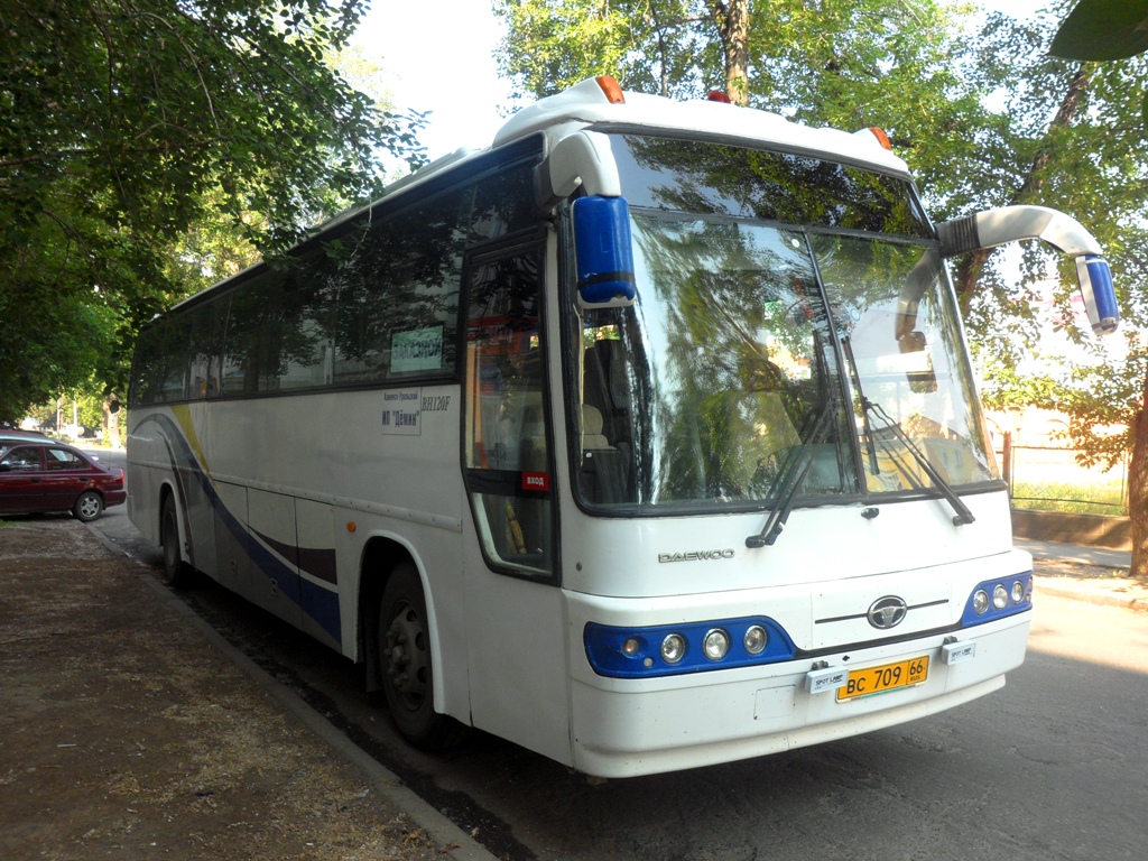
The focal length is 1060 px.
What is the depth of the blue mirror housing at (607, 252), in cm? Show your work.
Endpoints: (599, 195), (607, 307)
Physical size ≈ 38.3 cm
Apparent size = √((607 − 599)² + (307 − 195)²) = 112 px
Depth = focal length × physical size / apparent size = 1060 × 38.3 / 112 = 362.5 cm
